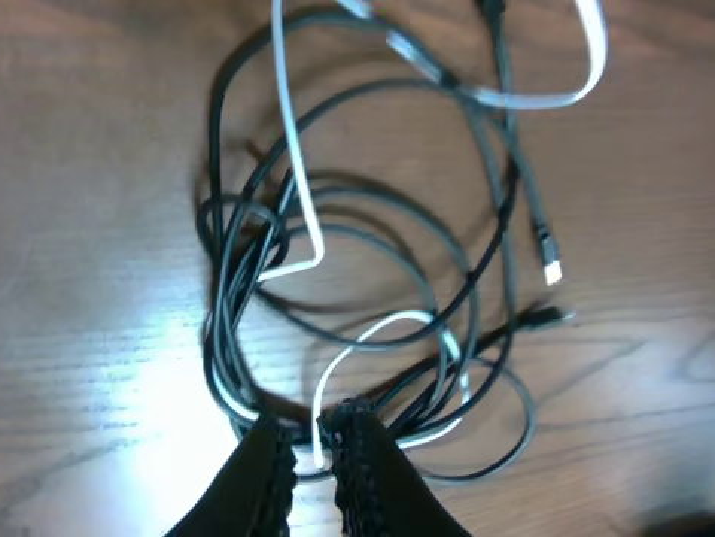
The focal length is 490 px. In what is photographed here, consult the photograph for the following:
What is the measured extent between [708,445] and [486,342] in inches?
10.60

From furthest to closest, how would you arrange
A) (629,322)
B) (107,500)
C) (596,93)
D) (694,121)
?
(629,322), (694,121), (596,93), (107,500)

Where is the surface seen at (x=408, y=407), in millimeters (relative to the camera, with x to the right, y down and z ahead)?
(29, 80, 281)

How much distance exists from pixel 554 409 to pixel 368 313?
0.548 feet

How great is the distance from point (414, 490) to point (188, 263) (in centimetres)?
17.6

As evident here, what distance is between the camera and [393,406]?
28.6cm

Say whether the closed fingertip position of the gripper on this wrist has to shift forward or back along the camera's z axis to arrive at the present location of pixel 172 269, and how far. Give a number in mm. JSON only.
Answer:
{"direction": "forward", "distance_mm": 119}

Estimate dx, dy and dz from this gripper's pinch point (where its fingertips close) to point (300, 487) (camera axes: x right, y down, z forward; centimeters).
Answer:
(-2.5, 9.3, 18.5)

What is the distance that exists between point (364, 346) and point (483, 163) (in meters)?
0.115

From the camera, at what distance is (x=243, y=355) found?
0.240m

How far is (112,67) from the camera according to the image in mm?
182

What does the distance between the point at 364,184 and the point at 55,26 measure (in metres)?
0.142

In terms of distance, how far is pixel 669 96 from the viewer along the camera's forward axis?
0.958ft

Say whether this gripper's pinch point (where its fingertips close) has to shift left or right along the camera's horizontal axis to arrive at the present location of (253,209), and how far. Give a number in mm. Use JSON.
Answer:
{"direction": "left", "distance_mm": 37}

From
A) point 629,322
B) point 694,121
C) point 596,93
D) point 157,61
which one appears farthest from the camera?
point 629,322

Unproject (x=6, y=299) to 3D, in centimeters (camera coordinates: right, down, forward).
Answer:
(-14.8, 1.3, 19.1)

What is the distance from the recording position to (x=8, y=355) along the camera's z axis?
7.77 inches

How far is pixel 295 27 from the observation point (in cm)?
20.3

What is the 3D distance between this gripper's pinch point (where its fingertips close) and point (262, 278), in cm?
14.1

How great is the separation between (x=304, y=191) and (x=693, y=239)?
0.274 m

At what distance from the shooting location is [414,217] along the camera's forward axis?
252 millimetres

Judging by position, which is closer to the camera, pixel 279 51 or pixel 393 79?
pixel 279 51

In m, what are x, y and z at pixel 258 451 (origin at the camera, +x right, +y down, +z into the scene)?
(-0.016, 0.028, 0.074)

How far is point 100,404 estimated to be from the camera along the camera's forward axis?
0.220m

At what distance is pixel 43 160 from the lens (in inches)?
7.15

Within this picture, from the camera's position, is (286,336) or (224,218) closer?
(224,218)

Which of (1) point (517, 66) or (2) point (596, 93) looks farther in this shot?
(2) point (596, 93)
